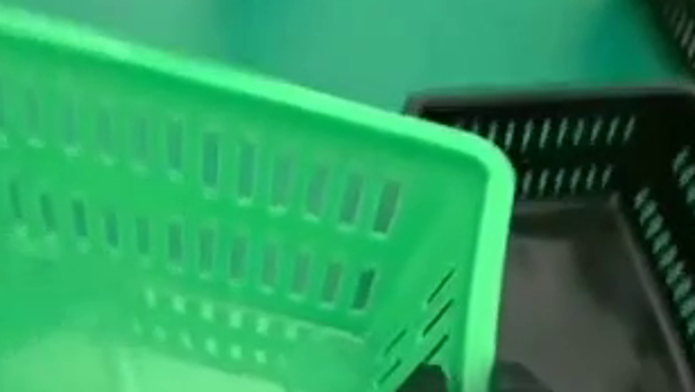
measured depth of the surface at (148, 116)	5.5 inches
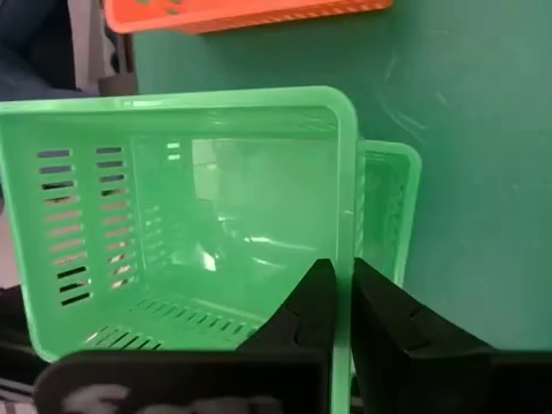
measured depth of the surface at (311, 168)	6.8 inches
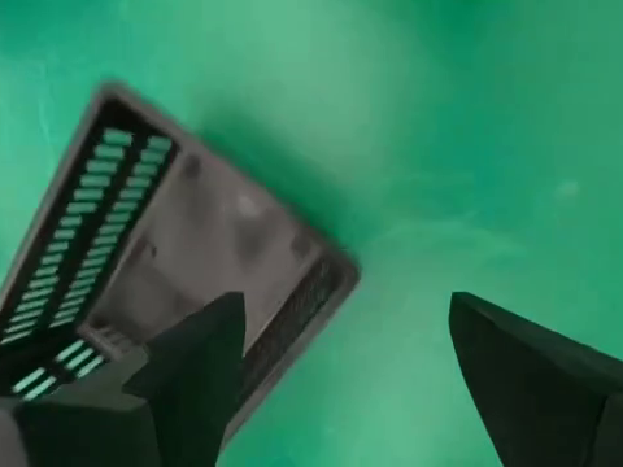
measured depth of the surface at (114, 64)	8.1 inches
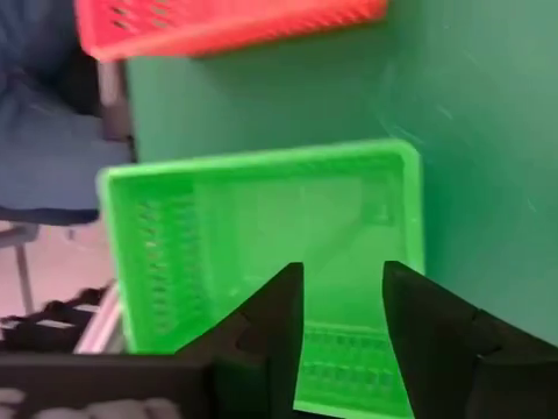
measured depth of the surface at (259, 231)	9.4 inches
